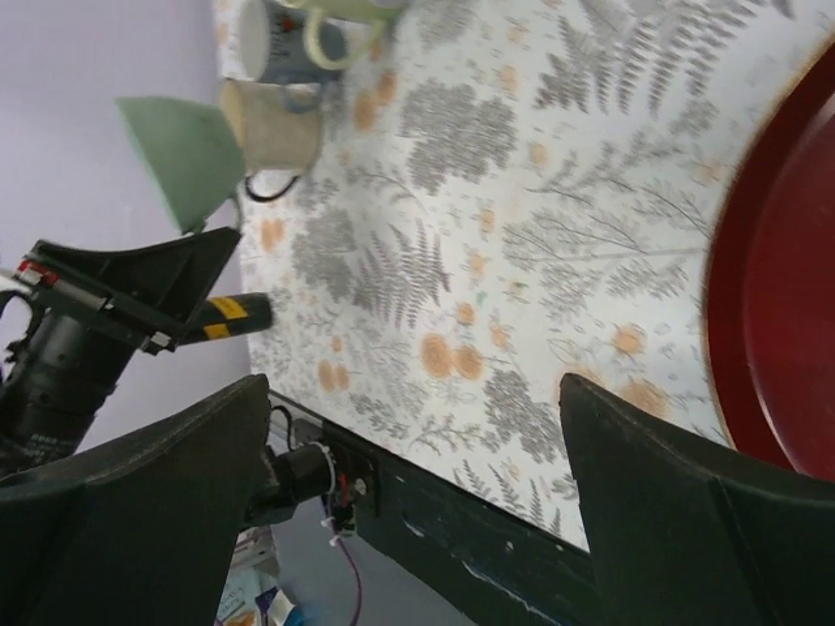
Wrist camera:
If I pad the canvas so the mug near (x=270, y=29) ends up centred, which side needs the extra padding, right or left?
Options: left | right
left
Which way should the gripper move sideways to back away from the handle near (x=317, y=20), right or left, from the camera's view?
Options: left | right
right
